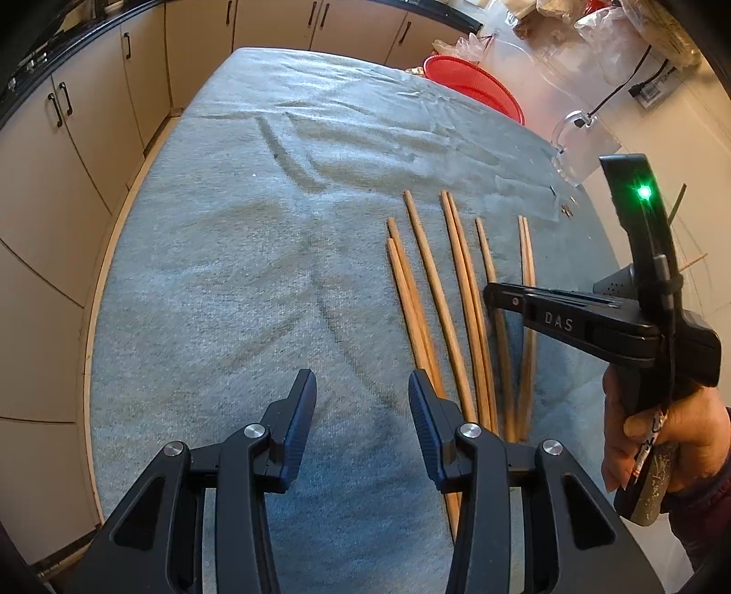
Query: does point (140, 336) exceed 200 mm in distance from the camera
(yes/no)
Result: no
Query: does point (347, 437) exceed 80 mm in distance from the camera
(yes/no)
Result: yes
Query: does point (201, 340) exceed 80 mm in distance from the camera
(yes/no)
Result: yes
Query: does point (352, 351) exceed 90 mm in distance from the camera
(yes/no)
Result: yes
